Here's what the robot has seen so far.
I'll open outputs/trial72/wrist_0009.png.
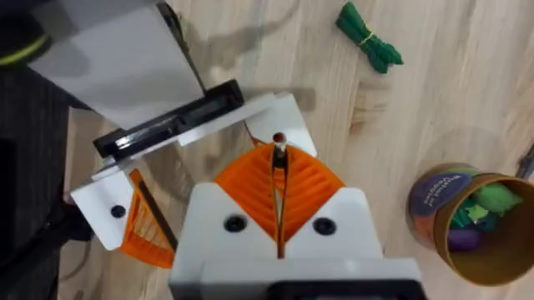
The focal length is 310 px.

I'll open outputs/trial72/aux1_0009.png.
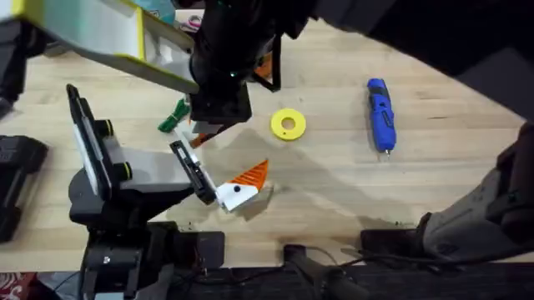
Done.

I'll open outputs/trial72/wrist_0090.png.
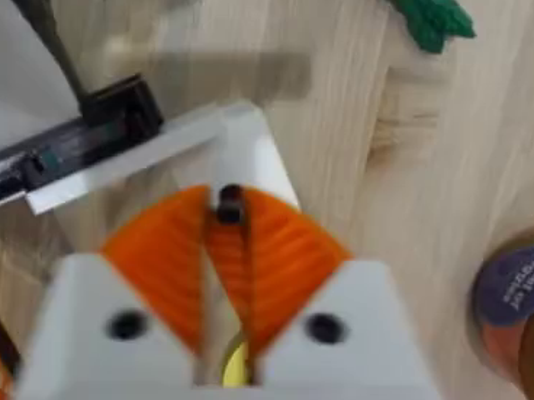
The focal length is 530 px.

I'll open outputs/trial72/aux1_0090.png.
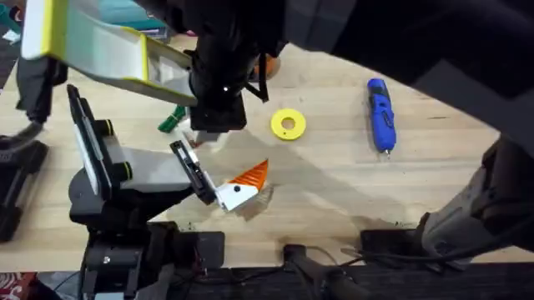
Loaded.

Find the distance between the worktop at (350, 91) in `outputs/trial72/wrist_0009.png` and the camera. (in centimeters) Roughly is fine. 41 centimetres.
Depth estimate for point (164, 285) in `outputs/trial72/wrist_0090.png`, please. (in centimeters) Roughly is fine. 13 centimetres.
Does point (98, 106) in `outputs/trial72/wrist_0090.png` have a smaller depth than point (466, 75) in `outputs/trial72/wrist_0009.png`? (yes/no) Yes.
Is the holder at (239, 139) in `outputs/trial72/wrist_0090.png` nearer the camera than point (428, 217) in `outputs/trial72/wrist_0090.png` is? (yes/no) Yes.
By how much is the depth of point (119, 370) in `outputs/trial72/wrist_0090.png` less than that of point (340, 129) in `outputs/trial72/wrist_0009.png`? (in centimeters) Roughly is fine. 33 centimetres.
